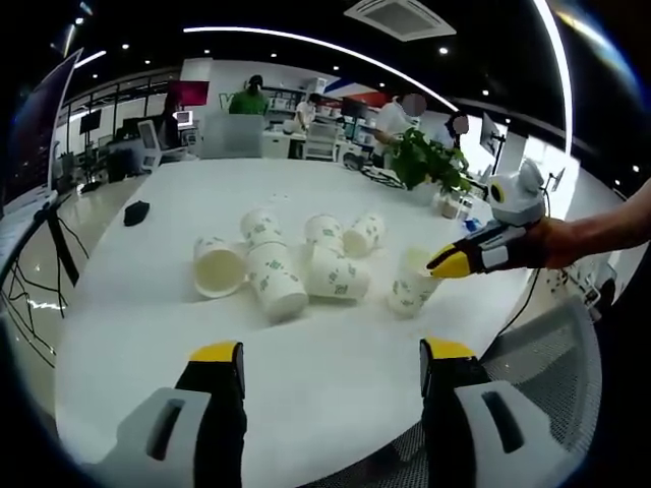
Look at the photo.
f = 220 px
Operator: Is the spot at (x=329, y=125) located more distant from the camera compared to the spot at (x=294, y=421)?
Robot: yes
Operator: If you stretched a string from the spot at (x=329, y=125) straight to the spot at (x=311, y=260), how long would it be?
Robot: 3049 millimeters
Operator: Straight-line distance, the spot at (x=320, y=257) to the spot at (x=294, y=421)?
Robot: 200 millimeters
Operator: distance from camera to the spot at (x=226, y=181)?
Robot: 659 millimeters
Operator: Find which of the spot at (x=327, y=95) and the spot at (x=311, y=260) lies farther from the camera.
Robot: the spot at (x=327, y=95)
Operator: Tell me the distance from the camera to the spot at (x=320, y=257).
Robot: 279 millimeters
